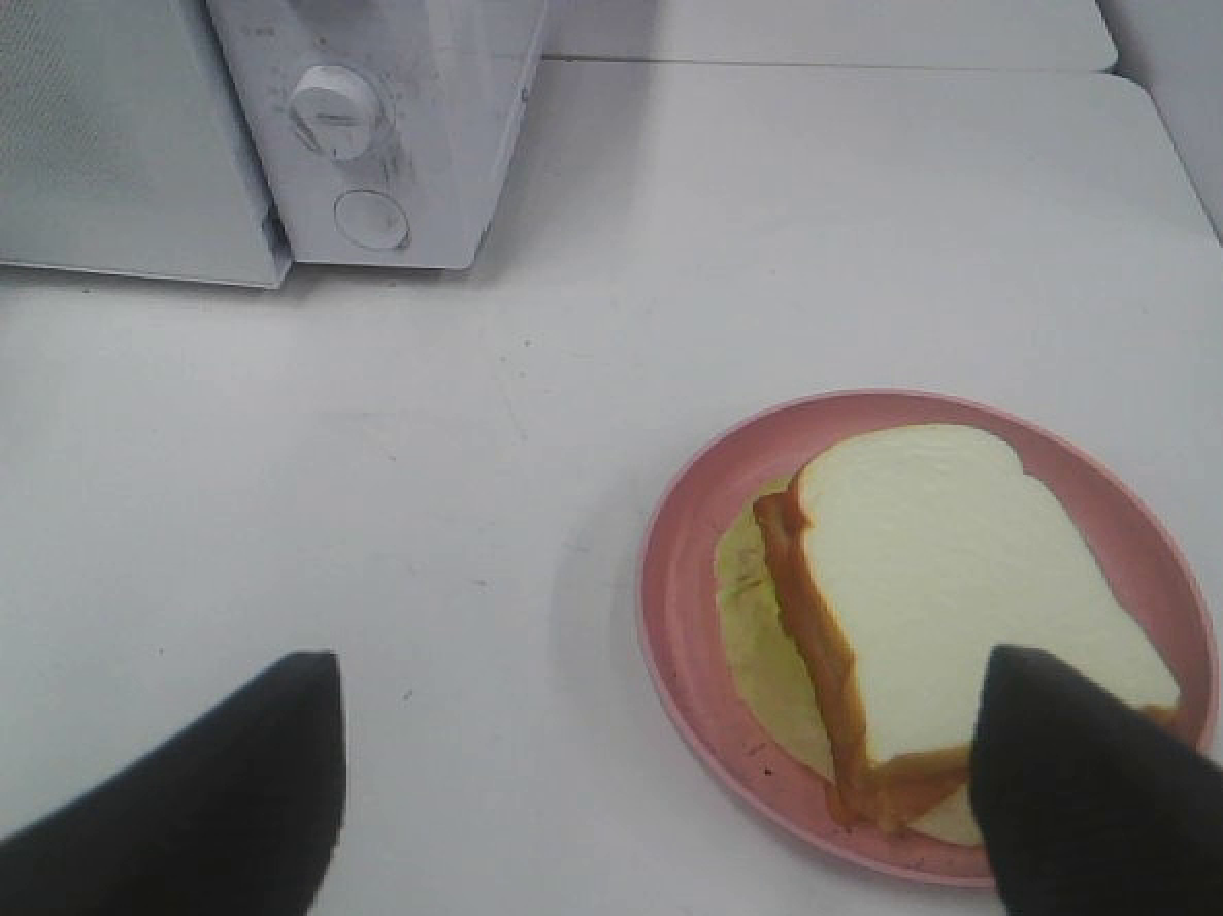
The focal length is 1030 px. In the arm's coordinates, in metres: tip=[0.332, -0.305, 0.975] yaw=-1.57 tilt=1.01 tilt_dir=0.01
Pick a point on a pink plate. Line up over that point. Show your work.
Pink plate: at (691, 622)
Where the gripper would land: below the picture
Offset right in the picture ~ 0.017 m
Offset up in the picture ~ 0.140 m
Picture right, in the arm's axes = (cos(yaw), sin(yaw)) = (cos(-1.57), sin(-1.57)) = (0.001, -1.000)
Picture up, in the arm's axes = (-sin(yaw), cos(yaw)) = (1.000, 0.001)
Move = offset right * picture right + offset up * picture up = 0.017 * (0.001, -1.000) + 0.140 * (1.000, 0.001) = (0.140, -0.017) m
Target = tip + move = (0.332, -0.305) + (0.140, -0.017) = (0.472, -0.322) m
Distance to move = sqrt(0.140**2 + (-0.017)**2) = 0.141 m
Lined up already (within 0.02 m)? 0.141 >= 0.02, so no
